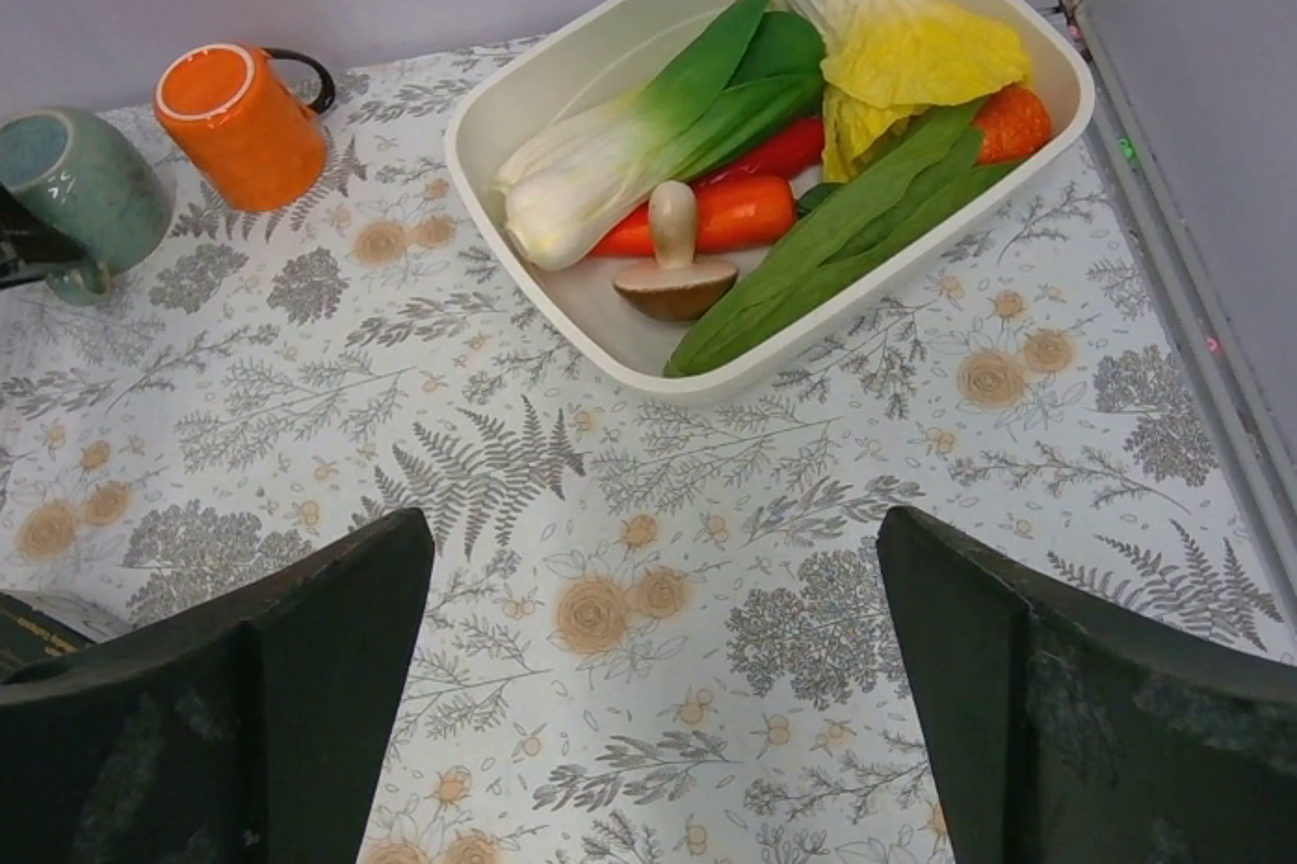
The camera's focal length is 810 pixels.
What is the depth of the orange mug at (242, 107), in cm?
56.9
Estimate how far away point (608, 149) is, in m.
0.495
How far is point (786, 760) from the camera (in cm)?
42.3
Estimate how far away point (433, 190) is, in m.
0.595
